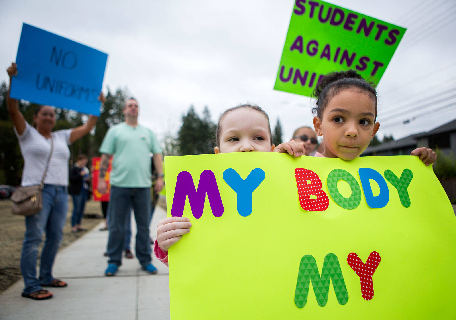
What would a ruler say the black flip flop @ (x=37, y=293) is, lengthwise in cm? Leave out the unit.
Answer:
21
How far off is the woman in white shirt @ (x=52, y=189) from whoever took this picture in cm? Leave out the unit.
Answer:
244
